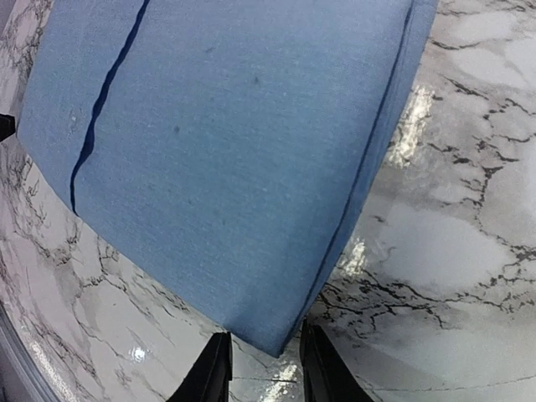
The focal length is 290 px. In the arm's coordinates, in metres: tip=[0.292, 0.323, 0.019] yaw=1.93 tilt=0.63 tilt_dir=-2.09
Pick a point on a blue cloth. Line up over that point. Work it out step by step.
Blue cloth: at (246, 121)
Spot straight below the gripper: (265, 344)
Gap right in the image ≈ -0.003 m
Gap up in the image ≈ 0.076 m
Image right, in the arm's axes = (cos(yaw), sin(yaw)) = (cos(1.93), sin(1.93)) = (-0.352, 0.936)
Image up, in the arm's axes = (-sin(yaw), cos(yaw)) = (-0.936, -0.352)
Move = gap right · image right + gap up · image up = -0.003 · (-0.352, 0.936) + 0.076 · (-0.936, -0.352) = (-0.070, -0.030) m
New position = tip + move = (0.292, 0.323) + (-0.070, -0.030) = (0.222, 0.293) m
Length of the move = √((-0.070)² + (-0.030)²) = 0.076 m
Already lined up (within 0.02 m)? 0.076 ≥ 0.02, so no
